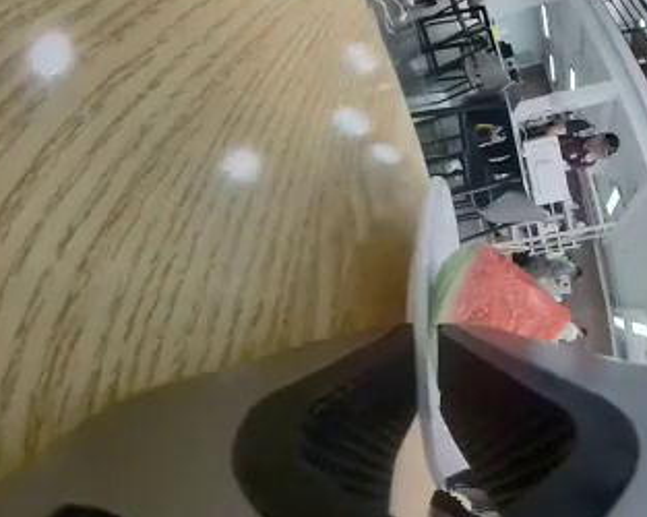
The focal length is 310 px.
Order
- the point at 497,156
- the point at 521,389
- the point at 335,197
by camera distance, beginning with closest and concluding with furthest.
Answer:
the point at 521,389 → the point at 335,197 → the point at 497,156

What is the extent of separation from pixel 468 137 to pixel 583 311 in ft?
12.150

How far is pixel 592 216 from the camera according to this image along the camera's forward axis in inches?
127.26

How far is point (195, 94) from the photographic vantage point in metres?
0.070

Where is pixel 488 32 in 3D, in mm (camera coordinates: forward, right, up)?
(2068, 1409, 2061)

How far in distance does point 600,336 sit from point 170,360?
17.072 feet

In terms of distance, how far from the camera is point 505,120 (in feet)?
4.828

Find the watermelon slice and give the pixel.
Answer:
(505,298)

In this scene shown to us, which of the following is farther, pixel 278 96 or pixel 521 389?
pixel 278 96

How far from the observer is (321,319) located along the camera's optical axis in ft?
0.332

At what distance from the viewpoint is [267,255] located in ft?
0.287

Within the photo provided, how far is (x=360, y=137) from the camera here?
126 millimetres

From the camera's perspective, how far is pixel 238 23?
0.077 m

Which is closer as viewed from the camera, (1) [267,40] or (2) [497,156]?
(1) [267,40]

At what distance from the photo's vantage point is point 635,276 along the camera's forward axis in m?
2.878

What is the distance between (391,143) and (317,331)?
0.330ft

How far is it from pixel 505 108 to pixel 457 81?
1.338 meters

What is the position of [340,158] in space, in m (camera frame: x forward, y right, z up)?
(0.115, 0.005, 0.037)
